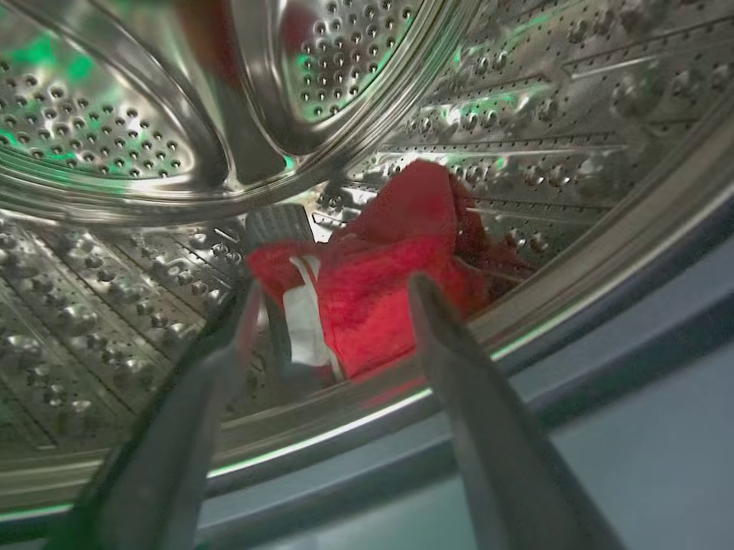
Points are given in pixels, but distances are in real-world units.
**How far is the spot at pixel <349, 363> from the spot at pixel <307, 59>?**
27.6 cm

**How far does the camera sit from the spot at pixel <329, 156>?**
39.1 cm

**Which of the two, the spot at pixel <347, 321> or the spot at pixel <693, 263>, is further from the camera?**
the spot at pixel <347, 321>

**What depth does the camera see the spot at pixel <349, 363> at?**
21.6 cm

